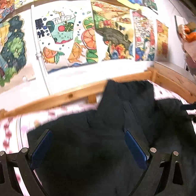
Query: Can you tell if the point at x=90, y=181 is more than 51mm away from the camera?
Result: yes
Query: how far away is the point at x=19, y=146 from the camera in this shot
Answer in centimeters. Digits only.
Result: 12.0
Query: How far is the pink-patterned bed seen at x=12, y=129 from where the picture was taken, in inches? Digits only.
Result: 5.2
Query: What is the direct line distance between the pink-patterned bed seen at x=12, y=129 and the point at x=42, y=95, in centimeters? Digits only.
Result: 29.8
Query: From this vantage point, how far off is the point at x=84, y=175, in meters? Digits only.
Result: 0.117
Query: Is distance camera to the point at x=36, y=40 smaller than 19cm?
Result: no
